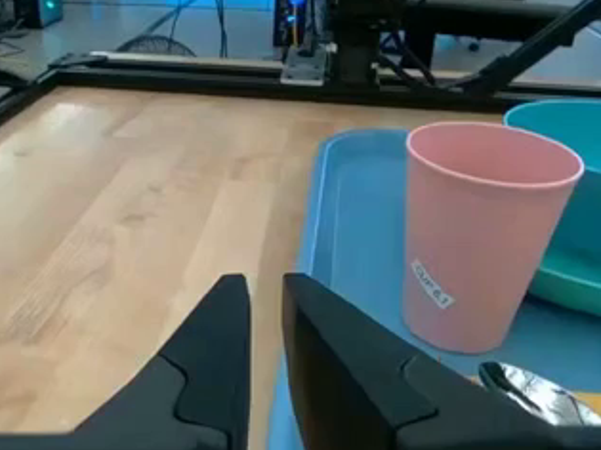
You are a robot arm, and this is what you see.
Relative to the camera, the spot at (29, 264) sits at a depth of 15.8 in.
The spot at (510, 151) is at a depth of 13.9 in.
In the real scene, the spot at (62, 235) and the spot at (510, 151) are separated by 11.9 in, point to point.
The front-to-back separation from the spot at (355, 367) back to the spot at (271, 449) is 7.9 in.
